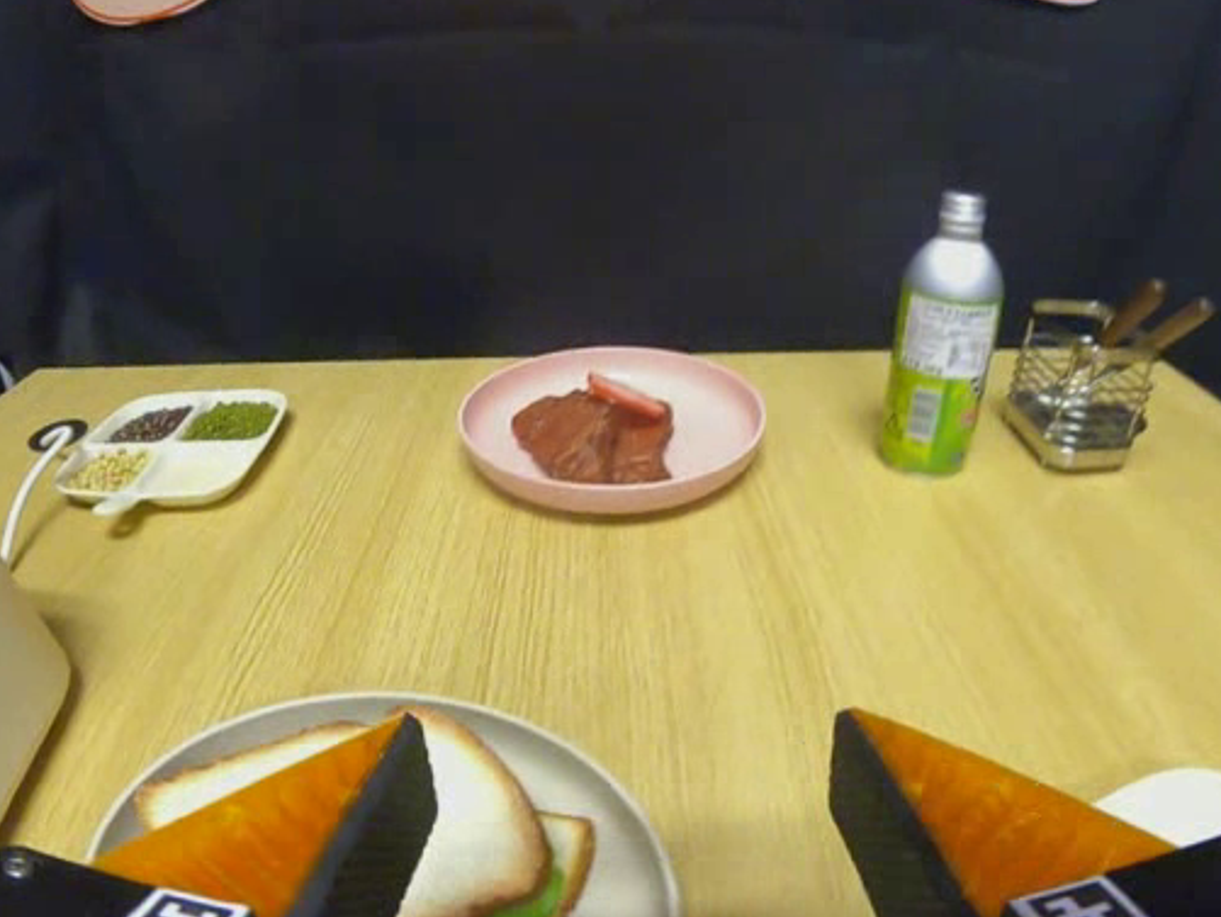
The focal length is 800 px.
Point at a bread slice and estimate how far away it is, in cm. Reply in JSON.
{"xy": [572, 840], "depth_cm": 23.8}
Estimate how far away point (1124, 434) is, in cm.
48.1
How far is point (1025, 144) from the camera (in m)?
0.67
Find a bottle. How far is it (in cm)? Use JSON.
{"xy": [952, 280], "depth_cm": 44.6}
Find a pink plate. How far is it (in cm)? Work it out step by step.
Position in the image: (713, 402)
Edge pixels: (460, 431), (762, 431)
Size in pixels = 762 - 460 = 302 px
Actual size ≈ 21.1 cm
Depth = focal length * actual size / size in pixels = 800 * 21.1 / 302 = 55.9 cm
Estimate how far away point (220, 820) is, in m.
0.10
